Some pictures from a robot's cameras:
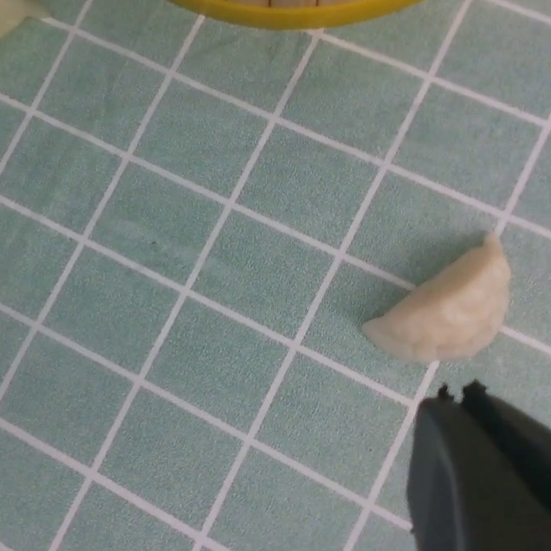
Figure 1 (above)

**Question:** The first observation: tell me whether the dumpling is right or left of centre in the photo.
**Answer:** right

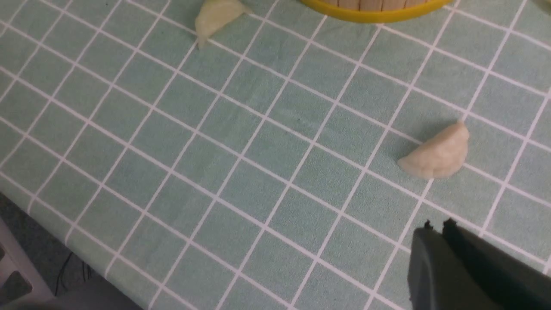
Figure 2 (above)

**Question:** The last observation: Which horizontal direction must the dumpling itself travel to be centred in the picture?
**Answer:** left

